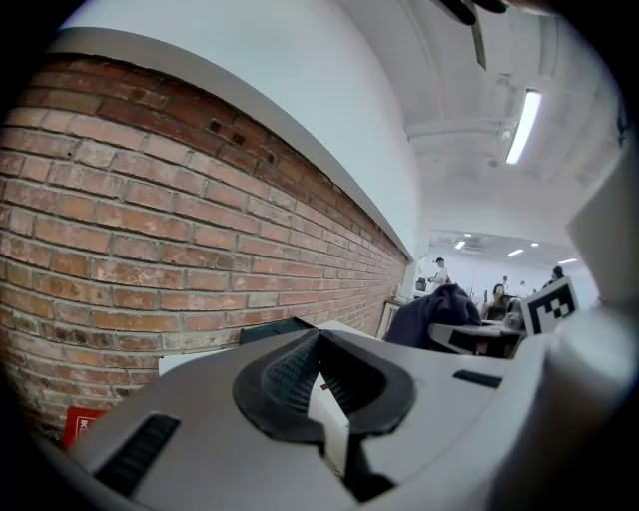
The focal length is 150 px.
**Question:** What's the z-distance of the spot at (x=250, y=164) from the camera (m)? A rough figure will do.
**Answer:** 0.39 metres

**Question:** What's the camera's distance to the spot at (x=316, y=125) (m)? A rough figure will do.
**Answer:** 0.37 metres

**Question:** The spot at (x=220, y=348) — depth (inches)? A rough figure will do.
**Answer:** 15 inches

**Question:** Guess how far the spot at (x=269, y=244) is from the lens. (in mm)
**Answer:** 480 millimetres

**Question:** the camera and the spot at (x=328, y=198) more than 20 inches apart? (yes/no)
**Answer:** Yes

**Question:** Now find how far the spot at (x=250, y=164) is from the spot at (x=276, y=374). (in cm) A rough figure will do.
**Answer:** 50 centimetres

